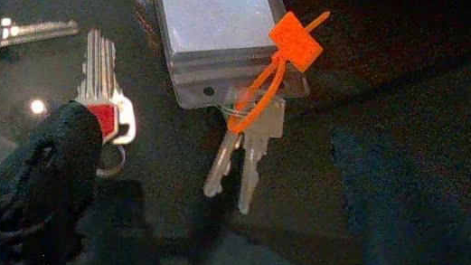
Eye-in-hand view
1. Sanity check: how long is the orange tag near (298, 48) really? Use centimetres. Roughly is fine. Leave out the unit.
2
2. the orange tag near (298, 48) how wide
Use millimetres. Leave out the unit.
13
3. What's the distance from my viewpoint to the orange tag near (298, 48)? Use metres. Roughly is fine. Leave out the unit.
0.14
